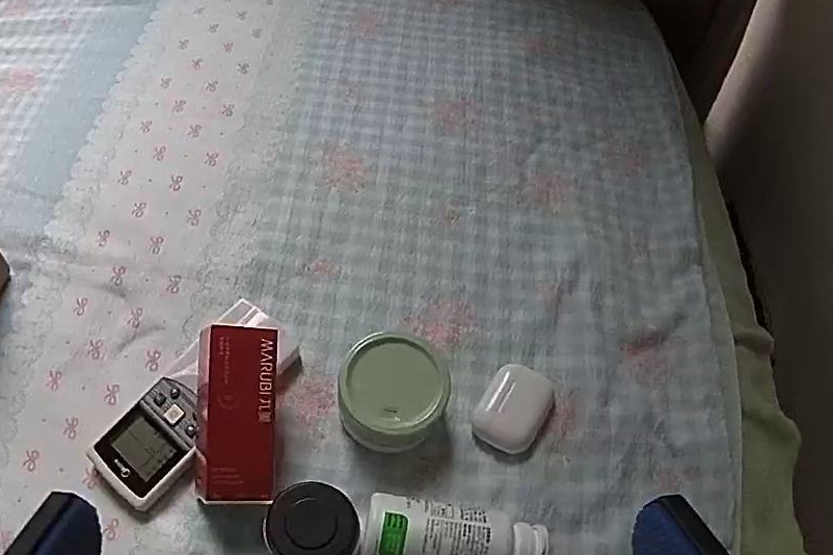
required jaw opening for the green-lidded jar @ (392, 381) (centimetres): 6.9
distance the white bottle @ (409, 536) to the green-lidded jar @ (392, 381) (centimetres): 9.8
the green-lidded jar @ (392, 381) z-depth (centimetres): 39.1
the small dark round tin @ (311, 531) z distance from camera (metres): 0.343
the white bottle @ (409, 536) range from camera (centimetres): 33.8
